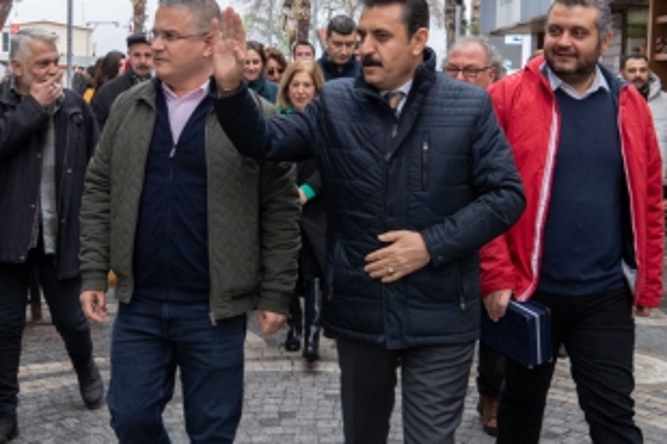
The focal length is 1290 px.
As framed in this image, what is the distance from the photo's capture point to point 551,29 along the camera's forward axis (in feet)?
14.3

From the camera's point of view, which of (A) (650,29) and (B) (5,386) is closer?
(B) (5,386)

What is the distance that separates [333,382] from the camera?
279 inches

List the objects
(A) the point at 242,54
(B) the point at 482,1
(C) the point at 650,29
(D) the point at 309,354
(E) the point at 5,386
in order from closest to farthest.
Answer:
(A) the point at 242,54, (E) the point at 5,386, (D) the point at 309,354, (C) the point at 650,29, (B) the point at 482,1

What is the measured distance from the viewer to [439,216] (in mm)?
3758

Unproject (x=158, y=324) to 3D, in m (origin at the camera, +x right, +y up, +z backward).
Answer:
(-0.55, -0.32, -4.09)

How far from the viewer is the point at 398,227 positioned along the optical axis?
374cm

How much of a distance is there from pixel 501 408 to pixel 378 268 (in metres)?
1.16

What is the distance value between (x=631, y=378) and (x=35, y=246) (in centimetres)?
298

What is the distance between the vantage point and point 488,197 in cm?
373

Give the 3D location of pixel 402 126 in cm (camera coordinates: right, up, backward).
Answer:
(20, 28, -376)

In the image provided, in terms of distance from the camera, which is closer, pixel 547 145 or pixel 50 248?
pixel 547 145

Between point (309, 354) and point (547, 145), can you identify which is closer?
point (547, 145)

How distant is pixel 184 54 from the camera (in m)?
3.79

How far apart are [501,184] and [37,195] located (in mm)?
2873

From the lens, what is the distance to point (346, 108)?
3.84m

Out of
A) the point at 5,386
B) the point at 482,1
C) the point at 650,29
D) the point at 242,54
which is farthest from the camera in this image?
the point at 482,1

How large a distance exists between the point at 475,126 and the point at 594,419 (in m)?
1.13

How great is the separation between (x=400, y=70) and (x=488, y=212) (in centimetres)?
50

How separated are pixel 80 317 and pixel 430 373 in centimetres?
294

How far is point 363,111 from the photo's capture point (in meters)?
3.82

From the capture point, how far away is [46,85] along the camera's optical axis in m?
5.77

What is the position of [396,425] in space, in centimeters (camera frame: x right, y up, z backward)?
(30, -98, -619)
